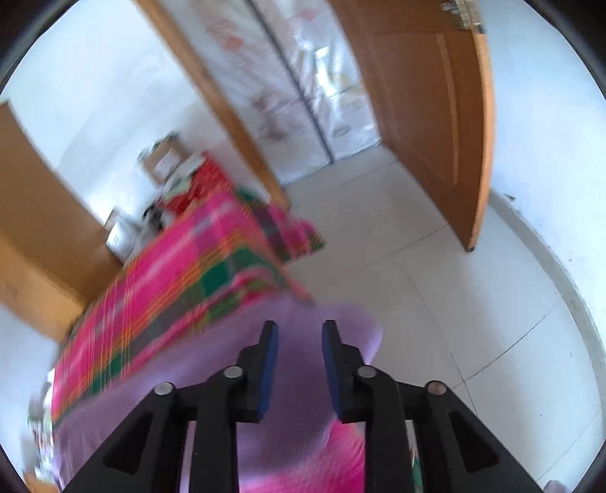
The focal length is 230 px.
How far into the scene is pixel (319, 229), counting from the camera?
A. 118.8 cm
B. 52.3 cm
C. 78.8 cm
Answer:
A.
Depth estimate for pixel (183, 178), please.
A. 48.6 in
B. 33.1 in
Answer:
B.
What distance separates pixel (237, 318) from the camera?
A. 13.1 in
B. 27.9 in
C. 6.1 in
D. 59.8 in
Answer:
C.
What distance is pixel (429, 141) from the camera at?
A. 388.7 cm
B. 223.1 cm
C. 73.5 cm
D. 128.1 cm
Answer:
C.
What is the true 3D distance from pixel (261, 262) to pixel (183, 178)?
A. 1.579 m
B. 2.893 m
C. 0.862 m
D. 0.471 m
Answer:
C.
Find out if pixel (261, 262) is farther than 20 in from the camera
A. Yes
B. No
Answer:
B.
